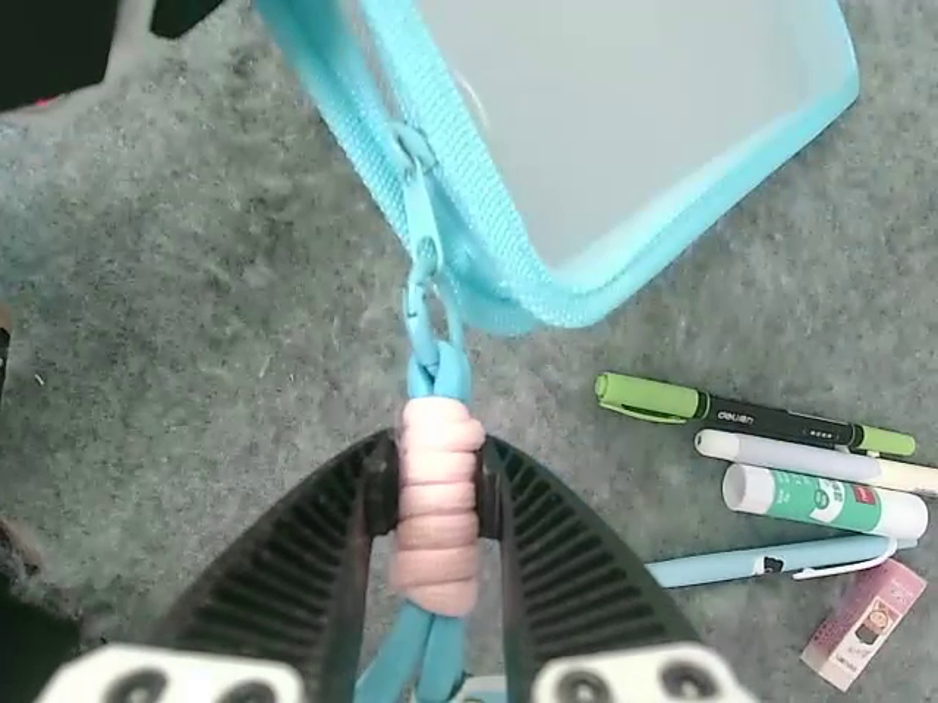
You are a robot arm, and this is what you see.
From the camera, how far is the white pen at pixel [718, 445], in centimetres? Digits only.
27.8
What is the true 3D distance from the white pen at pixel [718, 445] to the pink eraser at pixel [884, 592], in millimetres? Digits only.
97
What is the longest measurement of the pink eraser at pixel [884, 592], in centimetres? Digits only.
5.9
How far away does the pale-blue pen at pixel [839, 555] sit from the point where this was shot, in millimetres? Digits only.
284
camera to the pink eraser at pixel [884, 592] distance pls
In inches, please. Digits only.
11.2
